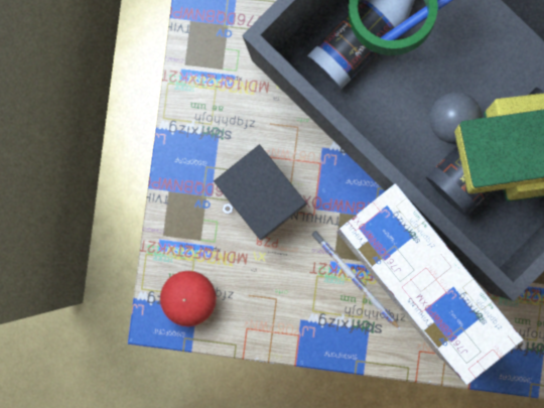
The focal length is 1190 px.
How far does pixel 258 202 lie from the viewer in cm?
129.7

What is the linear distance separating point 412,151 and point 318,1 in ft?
0.656

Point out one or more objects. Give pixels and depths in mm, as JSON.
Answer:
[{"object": "pencil", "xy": [355, 278], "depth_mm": 1351}, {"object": "pen", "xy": [423, 13], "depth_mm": 1286}, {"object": "sponge", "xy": [515, 149], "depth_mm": 1210}]

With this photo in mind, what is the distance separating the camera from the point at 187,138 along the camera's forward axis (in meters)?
1.371

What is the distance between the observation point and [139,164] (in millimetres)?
2027

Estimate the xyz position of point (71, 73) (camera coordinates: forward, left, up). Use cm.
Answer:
(172.4, 29.2, 19.0)

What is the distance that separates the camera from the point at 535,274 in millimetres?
1181

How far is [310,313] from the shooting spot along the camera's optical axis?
135.9cm

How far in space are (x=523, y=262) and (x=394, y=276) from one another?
0.724 ft

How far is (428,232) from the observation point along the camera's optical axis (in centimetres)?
107.5

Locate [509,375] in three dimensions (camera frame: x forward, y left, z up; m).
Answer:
(1.347, -0.269, -0.194)

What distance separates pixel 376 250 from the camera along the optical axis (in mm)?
1076

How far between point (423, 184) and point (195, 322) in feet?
0.990

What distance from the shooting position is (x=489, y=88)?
1.355 m

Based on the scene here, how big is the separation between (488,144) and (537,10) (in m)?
0.176
